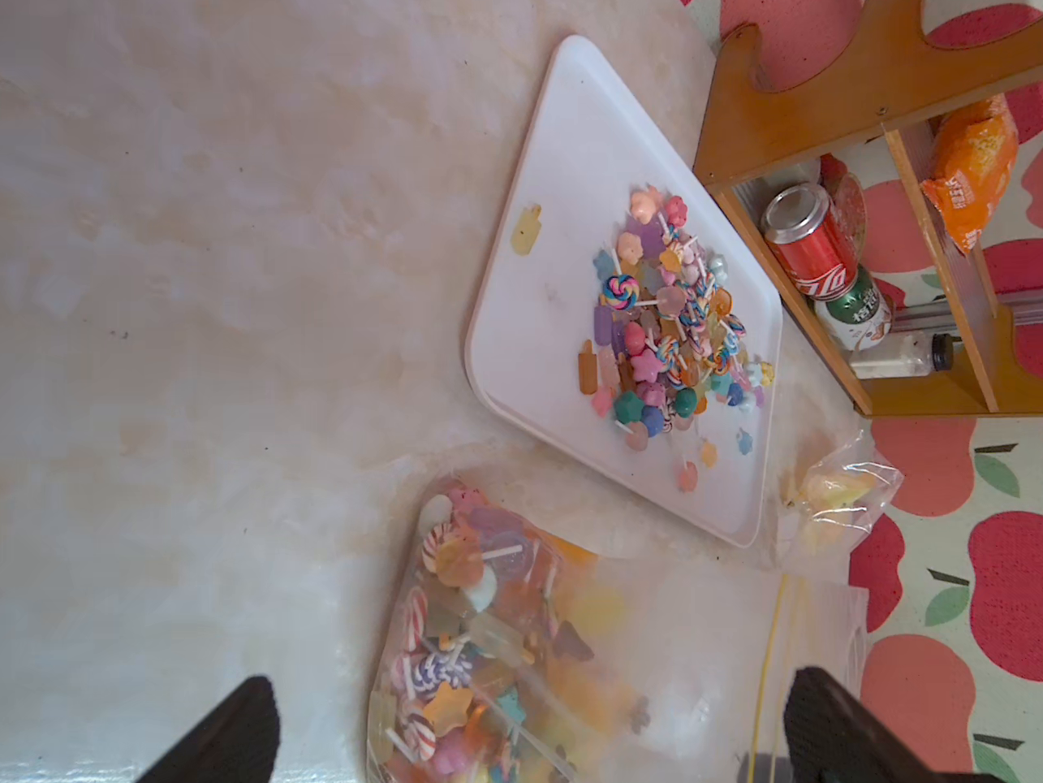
Okay, and how long is the red can? (in inches) Format: JSON
Answer:
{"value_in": 4.8}
How much distance lies between the white tray at (596, 149) and the red can at (819, 258), point to point? (in inches) Format: JSON
Answer:
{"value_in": 11.0}
Figure out whether the red can or the white tray is nearer the camera. Format: JSON
Answer:
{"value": "white tray"}
